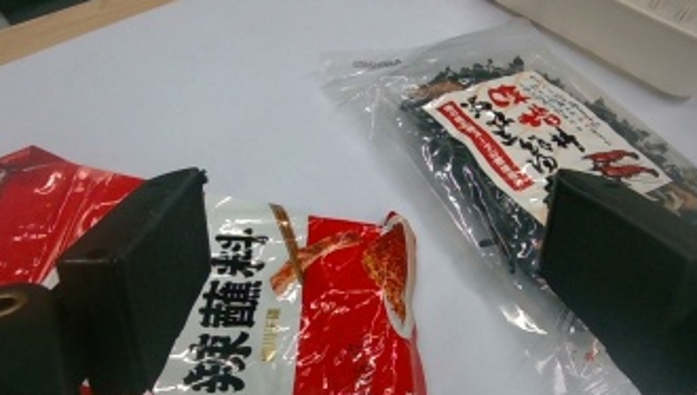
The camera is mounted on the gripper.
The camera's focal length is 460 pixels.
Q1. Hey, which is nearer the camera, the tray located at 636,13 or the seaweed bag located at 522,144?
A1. seaweed bag

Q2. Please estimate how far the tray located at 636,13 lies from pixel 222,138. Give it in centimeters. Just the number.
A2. 30.7

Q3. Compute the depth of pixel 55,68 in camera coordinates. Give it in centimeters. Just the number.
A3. 31.8

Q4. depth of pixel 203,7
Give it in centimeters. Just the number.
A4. 38.2

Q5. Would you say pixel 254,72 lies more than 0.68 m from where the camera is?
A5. nope

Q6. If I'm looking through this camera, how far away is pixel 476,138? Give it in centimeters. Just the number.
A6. 27.8

